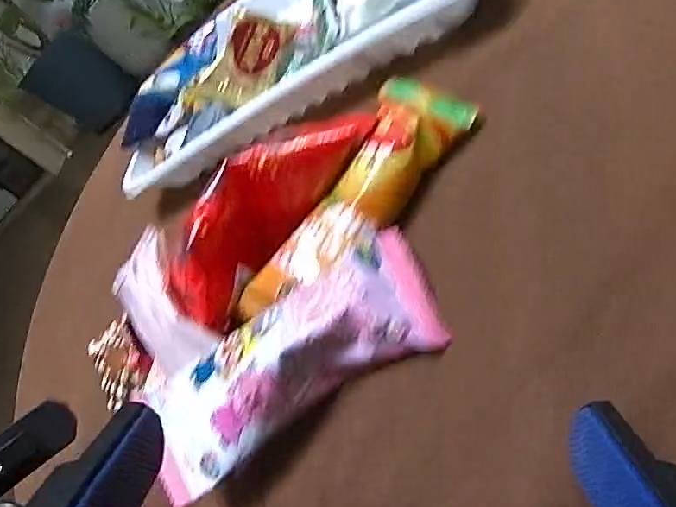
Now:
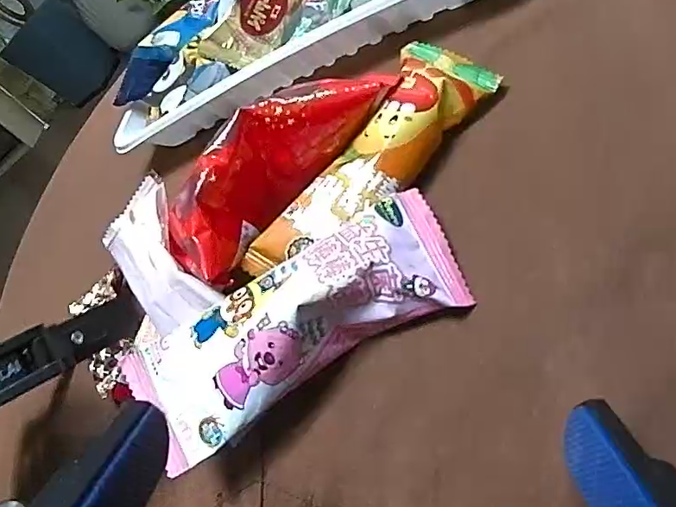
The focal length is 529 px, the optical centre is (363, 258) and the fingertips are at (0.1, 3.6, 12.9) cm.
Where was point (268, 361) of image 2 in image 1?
[257, 403]
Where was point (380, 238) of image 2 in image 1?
[357, 282]
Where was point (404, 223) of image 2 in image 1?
[381, 265]
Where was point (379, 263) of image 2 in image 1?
[355, 306]
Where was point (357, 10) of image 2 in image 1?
[341, 47]
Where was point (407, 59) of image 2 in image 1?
[385, 98]
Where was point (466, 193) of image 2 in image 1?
[443, 230]
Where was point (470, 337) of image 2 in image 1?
[446, 373]
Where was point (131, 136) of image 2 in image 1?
[138, 179]
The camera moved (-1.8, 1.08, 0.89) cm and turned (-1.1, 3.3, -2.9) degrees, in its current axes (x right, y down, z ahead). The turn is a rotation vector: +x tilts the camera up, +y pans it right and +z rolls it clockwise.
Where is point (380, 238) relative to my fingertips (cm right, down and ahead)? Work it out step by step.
Match in image 1: (357, 282)
Lens distortion: small
Corrected for the turn = (357, 282) rotated by (1.1, -3.3, 2.9) degrees = (326, 271)
Parallax in x = 326 − 380 = -54 px
Pixels from centre = 326 − 363 = -37 px
Depth = (focal length × move right − pixels from centre × move ahead) ÷ parallax = (529 × (-1.8) − (-37) × 0.89) ÷ (-54) = (-952.2 − (-32.93)) ÷ (-54) = -919.27 ÷ (-54) = 17.0 cm
Right of the camera = (x − centre x) × depth ÷ focal length = (380 − 363) × 17.0 ÷ 529 = 0.5 cm
Down from the camera = (y − centre y) × depth ÷ focal length = (238 − 258) × 17.0 ÷ 529 = -0.6 cm
From the fingertips = (right, down, depth) − fingertips = (0.5, -0.6, 17.0) − (0.1, 3.6, 12.9) = (0.4, -4.2, 4.1) cm
Would the fingertips close on that exact spot? no
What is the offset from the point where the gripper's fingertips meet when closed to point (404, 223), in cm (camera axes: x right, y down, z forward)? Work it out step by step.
Match in image 1: (381, 265)
Lens distortion: small
Corrected for the turn = (381, 265) rotated by (1.1, -3.3, 2.9) degrees = (350, 255)
Parallax in x = 350 − 404 = -54 px
Pixels from centre = 350 − 363 = -13 px
Depth = (focal length × move right − pixels from centre × move ahead) ÷ parallax = (529 × (-1.8) − (-13) × 0.89) ÷ (-54) = (-952.2 − (-11.57)) ÷ (-54) = -940.63 ÷ (-54) = 17.4 cm
Right of the camera = (x − centre x) × depth ÷ focal length = (404 − 363) × 17.4 ÷ 529 = 1.3 cm
Down from the camera = (y − centre y) × depth ÷ focal length = (223 − 258) × 17.4 ÷ 529 = -1.2 cm
From the fingertips = (right, down, depth) − fingertips = (1.3, -1.2, 17.4) − (0.1, 3.6, 12.9) = (1.2, -4.8, 4.5) cm
Would the fingertips close on that exact spot? no
